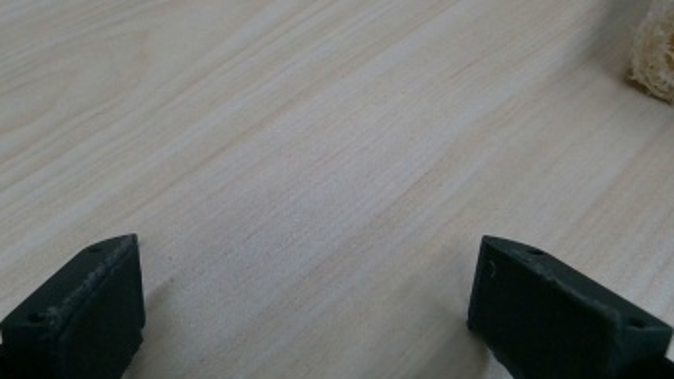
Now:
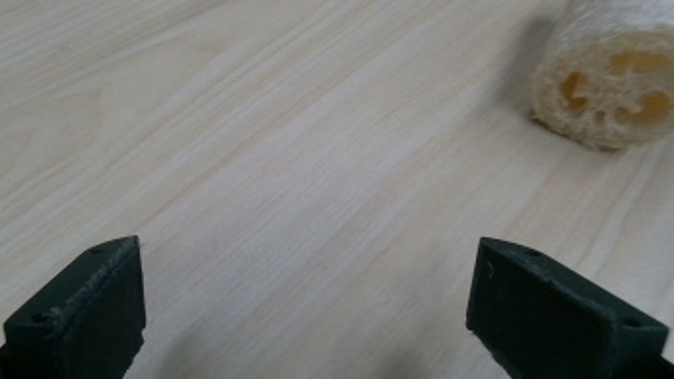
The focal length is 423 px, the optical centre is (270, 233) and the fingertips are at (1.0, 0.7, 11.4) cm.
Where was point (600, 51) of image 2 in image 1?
out of view
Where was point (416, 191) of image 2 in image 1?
[493, 153]
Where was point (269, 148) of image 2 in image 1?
[330, 99]
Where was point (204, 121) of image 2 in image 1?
[261, 67]
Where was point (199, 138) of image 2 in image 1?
[254, 85]
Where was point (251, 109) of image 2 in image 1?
[311, 57]
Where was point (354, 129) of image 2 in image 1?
[423, 83]
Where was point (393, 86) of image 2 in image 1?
[468, 40]
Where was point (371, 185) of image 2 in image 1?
[442, 144]
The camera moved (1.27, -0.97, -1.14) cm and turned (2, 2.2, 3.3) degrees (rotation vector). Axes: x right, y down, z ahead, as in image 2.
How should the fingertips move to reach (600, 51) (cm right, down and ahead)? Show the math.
Match in image 1: out of view, so can't triangulate
Depth ≈ 12.8 cm
Right of the camera = (x - centre x) · depth / focal length = (600 - 270) · 12.8 / 423 = 10.0 cm
Down from the camera = (y - centre y) · depth / focal length = (51 - 233) · 12.8 / 423 = -5.5 cm
Offset = (right, down, depth) - fingertips = (10.0, -5.5, 12.8) - (1.0, 0.7, 11.4) = (9.0, -6.2, 1.4) cm
Between the fingers? no
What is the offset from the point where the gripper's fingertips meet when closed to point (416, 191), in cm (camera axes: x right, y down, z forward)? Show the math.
Match in image 1: (493, 153)
Lens distortion: small
Corrected for the turn = (493, 153) rotated by (-2, -2.2, -3.3) degrees = (467, 158)
Parallax in x = 467 - 416 = 51 px
Pixels from centre = 467 - 270 = 197 px
Depth = (focal length · move right - pixels from centre · move ahead) / parallax = (423 · 1.27 - 197 · (-1.14)) / 51 = (537.21 - (-224.58)) / 51 = 761.79 / 51 = 14.9 cm
Right of the camera = (x - centre x) · depth / focal length = (416 - 270) · 14.9 / 423 = 5.1 cm
Down from the camera = (y - centre y) · depth / focal length = (191 - 233) · 14.9 / 423 = -1.5 cm
Offset = (right, down, depth) - fingertips = (5.1, -1.5, 14.9) - (1.0, 0.7, 11.4) = (4.1, -2.2, 3.5) cm
Between the fingers? no
